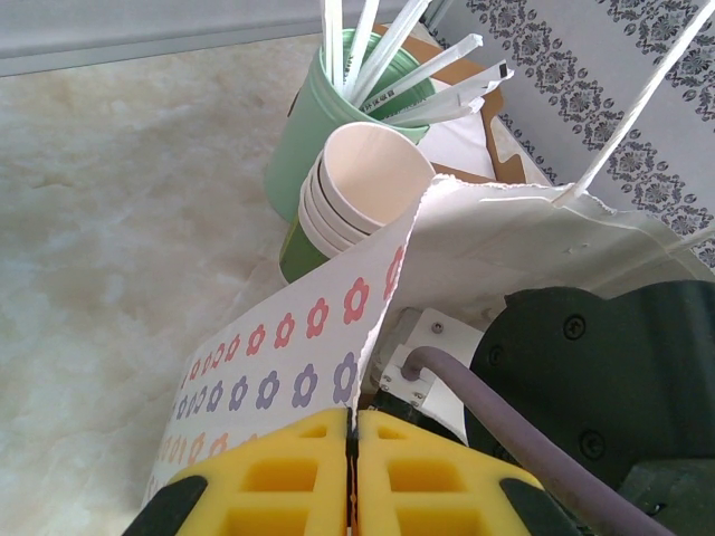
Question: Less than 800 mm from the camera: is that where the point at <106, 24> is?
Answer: yes

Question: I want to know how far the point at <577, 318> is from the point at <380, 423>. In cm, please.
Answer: 5.8

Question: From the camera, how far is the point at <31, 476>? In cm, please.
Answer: 27.5

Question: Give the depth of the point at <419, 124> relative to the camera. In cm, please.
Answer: 34.6

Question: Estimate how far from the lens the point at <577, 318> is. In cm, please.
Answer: 10.7

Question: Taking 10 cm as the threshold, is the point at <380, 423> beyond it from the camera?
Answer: no

